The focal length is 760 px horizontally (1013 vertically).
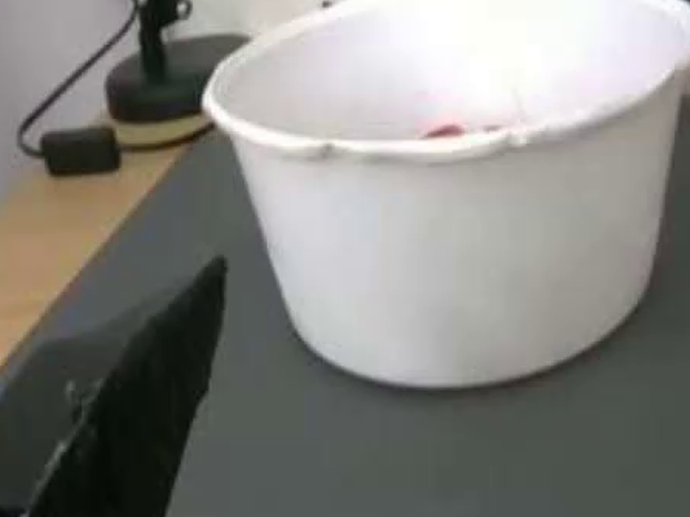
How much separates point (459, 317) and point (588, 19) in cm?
18.4

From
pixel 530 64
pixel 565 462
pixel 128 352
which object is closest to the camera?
pixel 128 352

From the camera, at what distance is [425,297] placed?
287mm

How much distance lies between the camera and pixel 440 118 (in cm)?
45.0

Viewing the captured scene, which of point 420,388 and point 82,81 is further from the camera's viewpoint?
point 82,81

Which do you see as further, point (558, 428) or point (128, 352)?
point (558, 428)

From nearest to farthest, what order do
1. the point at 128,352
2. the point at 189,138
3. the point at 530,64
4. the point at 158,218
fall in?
the point at 128,352
the point at 530,64
the point at 158,218
the point at 189,138

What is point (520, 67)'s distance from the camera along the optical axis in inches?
16.92

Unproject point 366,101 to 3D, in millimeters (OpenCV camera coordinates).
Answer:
(15, -68, 441)

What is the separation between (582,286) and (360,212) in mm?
93

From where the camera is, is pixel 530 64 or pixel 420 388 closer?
pixel 420 388

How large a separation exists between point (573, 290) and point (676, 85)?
0.072m

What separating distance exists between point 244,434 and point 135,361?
0.224 meters

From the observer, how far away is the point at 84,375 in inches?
3.84

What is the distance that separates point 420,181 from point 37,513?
195mm

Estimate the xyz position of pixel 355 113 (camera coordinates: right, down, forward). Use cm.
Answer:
(0.8, -6.2, 43.8)

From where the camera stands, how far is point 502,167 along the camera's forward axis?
25.7 cm

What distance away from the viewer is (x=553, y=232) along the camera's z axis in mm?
274

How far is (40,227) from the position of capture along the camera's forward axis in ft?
1.765

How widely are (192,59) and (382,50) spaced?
0.336 m

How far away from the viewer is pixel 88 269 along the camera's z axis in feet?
1.527

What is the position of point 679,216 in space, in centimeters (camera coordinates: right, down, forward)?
(18.2, -1.8, 38.7)

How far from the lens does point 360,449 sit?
298 mm
